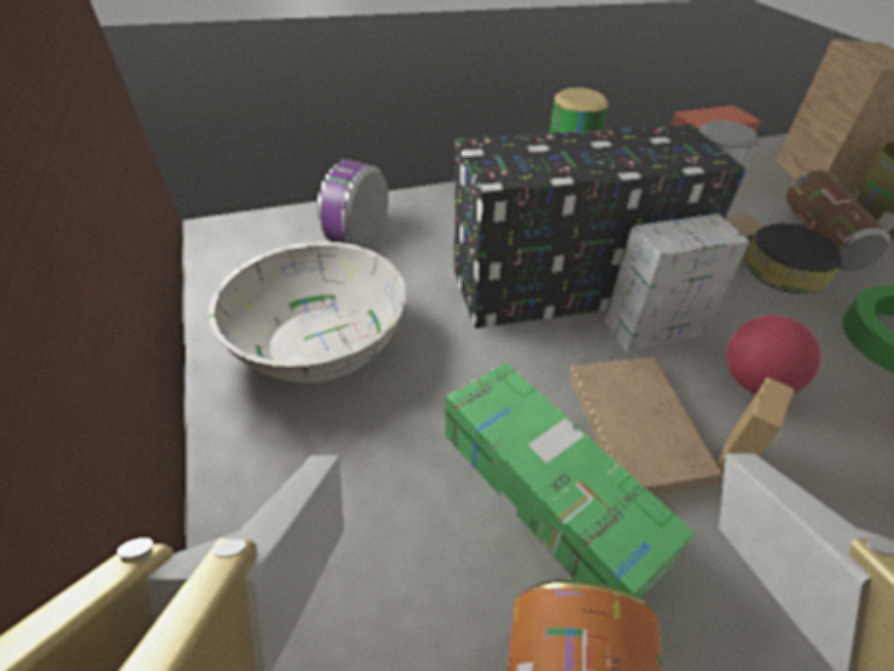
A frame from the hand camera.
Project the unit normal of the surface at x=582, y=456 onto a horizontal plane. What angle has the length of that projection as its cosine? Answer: Roughly 90 degrees
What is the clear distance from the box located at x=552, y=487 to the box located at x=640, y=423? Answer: Roughly 0.8 cm
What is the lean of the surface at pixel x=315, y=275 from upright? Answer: Roughly 31 degrees
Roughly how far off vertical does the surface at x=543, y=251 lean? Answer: Roughly 0 degrees
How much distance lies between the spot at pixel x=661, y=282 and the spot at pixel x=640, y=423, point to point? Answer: Roughly 11.2 cm
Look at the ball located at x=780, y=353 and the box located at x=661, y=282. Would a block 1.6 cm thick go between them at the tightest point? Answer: Yes
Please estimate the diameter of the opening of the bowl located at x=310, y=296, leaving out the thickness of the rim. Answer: Roughly 14.2 cm
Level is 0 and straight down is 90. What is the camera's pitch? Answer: Roughly 44 degrees
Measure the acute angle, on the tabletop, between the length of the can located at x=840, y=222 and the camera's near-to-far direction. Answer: Roughly 2 degrees
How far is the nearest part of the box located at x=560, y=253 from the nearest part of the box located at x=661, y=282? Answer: Roughly 0.9 cm
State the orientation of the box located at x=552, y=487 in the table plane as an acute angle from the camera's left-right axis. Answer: Roughly 54 degrees
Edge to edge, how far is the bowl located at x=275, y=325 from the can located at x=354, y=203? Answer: Roughly 3.7 cm
